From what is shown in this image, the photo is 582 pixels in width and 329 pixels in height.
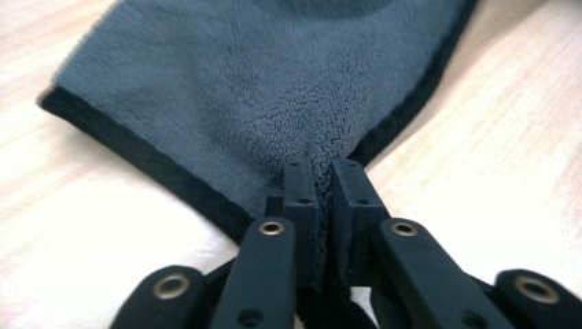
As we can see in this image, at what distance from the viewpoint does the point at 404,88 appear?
0.136m

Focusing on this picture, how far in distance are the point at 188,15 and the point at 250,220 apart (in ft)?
0.365

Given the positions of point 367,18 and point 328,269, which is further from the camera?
point 367,18

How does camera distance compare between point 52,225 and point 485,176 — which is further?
point 485,176

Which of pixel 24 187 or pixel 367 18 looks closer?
pixel 24 187

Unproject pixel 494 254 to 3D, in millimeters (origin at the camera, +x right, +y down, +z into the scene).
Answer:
(78, 34, 113)

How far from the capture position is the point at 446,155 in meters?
0.133

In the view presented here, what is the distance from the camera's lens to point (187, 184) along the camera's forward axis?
100 mm

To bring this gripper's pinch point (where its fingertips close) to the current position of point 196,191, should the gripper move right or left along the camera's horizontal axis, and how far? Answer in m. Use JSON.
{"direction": "left", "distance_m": 0.041}

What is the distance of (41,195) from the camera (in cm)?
11.4

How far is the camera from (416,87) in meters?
0.138

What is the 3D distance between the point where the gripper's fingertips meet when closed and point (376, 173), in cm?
2.6

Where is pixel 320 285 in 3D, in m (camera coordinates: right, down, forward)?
(0.008, 0.035, 0.086)

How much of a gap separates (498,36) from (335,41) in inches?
4.19

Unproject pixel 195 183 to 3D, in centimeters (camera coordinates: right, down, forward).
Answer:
(-3.2, 0.6, 10.0)

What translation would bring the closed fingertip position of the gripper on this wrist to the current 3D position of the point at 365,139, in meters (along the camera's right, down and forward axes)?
(0.020, -0.018, 0.004)

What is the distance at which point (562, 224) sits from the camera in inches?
4.73

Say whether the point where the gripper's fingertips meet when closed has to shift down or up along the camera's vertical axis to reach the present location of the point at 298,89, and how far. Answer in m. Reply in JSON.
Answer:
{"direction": "up", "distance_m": 0.040}

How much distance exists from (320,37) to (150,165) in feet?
0.343

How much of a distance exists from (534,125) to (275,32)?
0.449ft

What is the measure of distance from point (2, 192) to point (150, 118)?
0.210 feet

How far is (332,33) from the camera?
0.509ft

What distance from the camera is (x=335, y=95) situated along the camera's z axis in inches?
4.88

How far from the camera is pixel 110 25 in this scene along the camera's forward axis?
12.8 cm

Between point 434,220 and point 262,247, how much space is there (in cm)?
8.3

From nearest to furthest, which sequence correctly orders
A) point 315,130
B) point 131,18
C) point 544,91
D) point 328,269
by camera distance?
point 328,269
point 315,130
point 131,18
point 544,91

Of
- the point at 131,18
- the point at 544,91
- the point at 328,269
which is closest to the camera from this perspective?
the point at 328,269
